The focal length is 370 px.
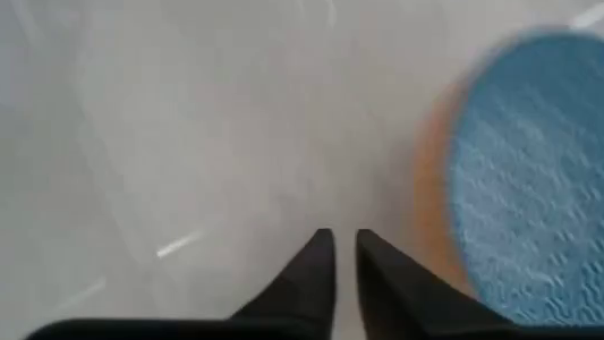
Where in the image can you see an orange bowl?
[428, 190]

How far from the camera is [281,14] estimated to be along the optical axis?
211mm

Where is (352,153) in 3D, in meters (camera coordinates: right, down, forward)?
(0.027, -0.009, 0.194)

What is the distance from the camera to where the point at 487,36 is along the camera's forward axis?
0.702 feet

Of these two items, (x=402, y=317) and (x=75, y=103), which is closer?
(x=402, y=317)

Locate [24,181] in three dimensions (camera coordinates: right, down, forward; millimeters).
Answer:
(-138, 6, 183)

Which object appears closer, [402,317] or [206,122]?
[402,317]

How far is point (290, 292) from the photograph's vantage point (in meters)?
0.066

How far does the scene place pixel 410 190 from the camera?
0.192m

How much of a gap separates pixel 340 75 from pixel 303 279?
0.502 ft

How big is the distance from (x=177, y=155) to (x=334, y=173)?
0.082 metres

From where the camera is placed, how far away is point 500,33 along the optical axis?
21.5 centimetres

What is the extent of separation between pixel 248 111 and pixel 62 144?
0.096 metres

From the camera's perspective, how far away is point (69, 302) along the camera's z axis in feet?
0.563

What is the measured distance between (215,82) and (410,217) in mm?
125

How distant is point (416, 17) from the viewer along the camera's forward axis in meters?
0.215

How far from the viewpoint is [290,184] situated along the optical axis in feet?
0.621
